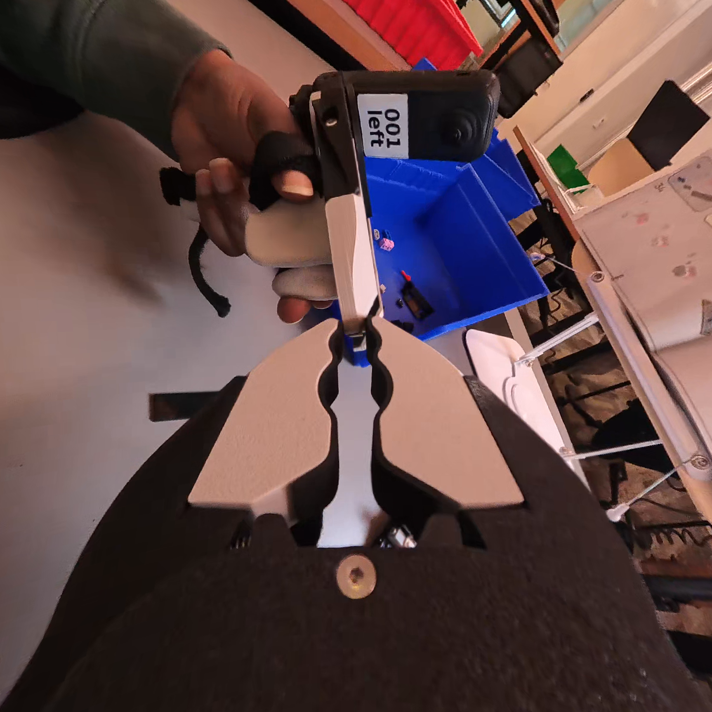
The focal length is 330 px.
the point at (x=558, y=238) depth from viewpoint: 168.0 cm.
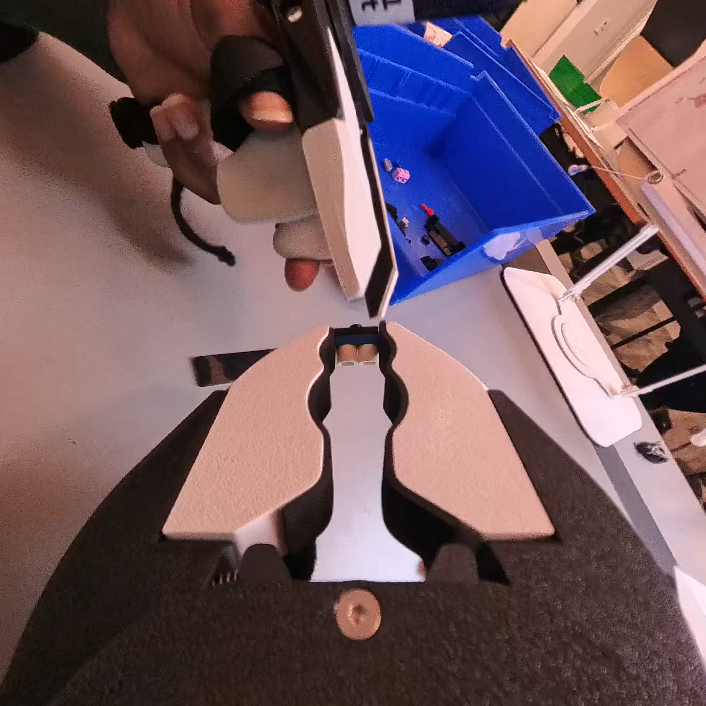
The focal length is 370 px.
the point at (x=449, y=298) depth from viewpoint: 35.7 cm.
